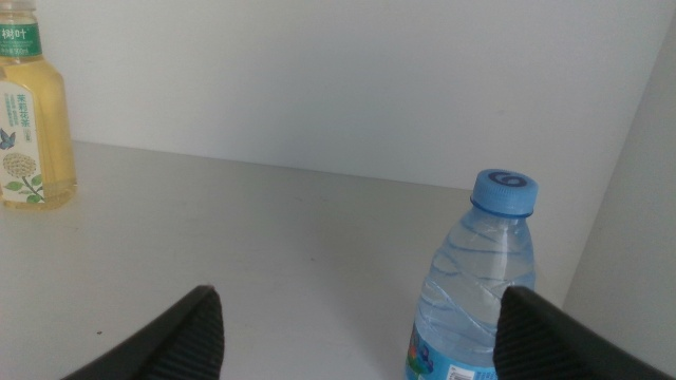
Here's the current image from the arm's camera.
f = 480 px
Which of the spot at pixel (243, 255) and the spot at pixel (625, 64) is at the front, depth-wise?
spot at pixel (243, 255)

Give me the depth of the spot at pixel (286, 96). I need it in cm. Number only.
61.7

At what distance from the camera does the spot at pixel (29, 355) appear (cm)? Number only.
31.3

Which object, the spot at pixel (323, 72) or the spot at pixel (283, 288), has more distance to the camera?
spot at pixel (323, 72)

